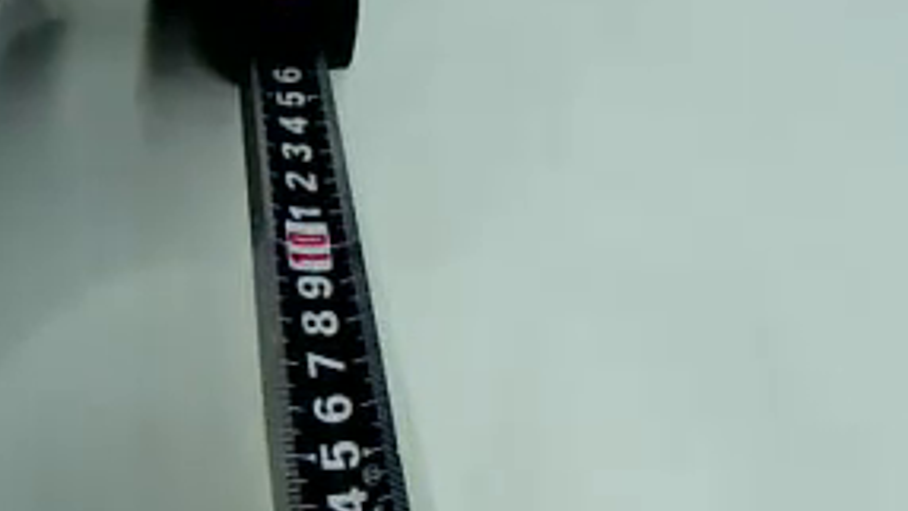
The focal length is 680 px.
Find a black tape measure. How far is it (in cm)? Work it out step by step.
Pixel: (341, 490)
Edges: (267, 401), (383, 380)
Apparent size = √((383 − 267)² + (401 − 380)²) = 118 px
Actual size ≈ 2.4 cm
Distance = focal length × actual size / apparent size = 680 × 2.4 / 118 = 13.8 cm
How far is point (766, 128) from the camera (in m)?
0.178
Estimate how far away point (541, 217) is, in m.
0.167
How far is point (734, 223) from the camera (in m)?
0.164
